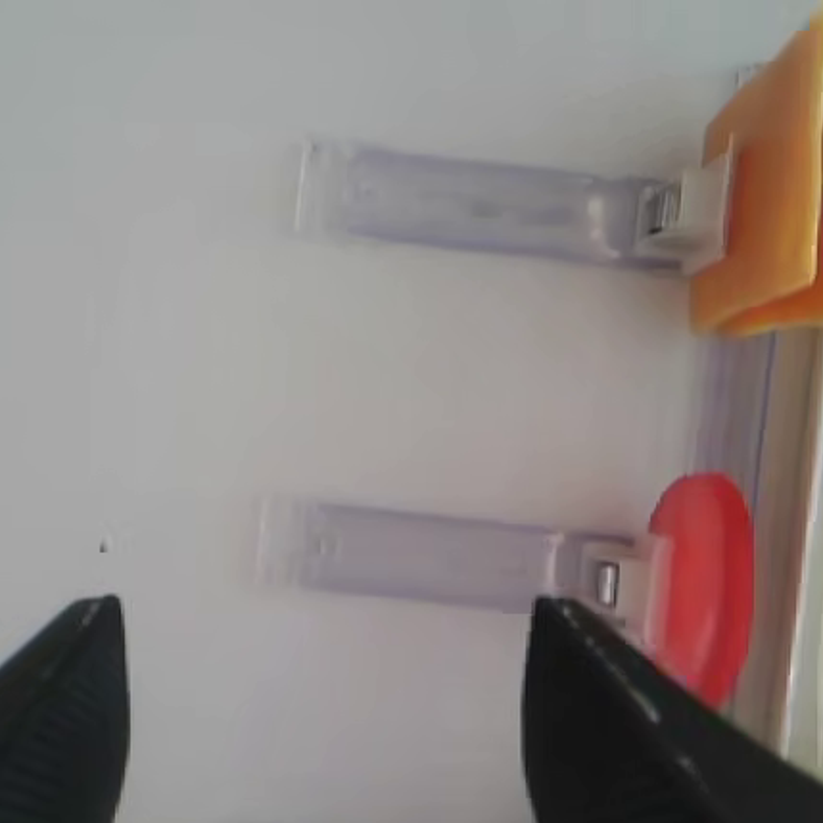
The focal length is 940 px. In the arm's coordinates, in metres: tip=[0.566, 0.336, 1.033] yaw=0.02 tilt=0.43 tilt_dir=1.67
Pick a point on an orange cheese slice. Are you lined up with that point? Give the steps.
Orange cheese slice: pixel (772, 119)
Spot straight below the gripper: (340, 524)
Gap right in the image ≈ 0.142 m
Gap up in the image ≈ 0.133 m
Image right, in the arm's axes = (cos(yaw), sin(yaw)) = (cos(0.02), sin(0.02)) = (1.000, 0.020)
Image up, in the arm's axes = (-sin(yaw), cos(yaw)) = (-0.020, 1.000)
Move = gap right × image right + gap up × image up = 0.142 × (1.000, 0.020) + 0.133 × (-0.020, 1.000) = (0.139, 0.136) m
Target = tip + move = (0.566, 0.336) + (0.139, 0.136) = (0.705, 0.472) m
Length of the move = √(0.139² + 0.136²) = 0.194 m
Lined up (within 0.02 m)? 0.194 ≥ 0.02, so no
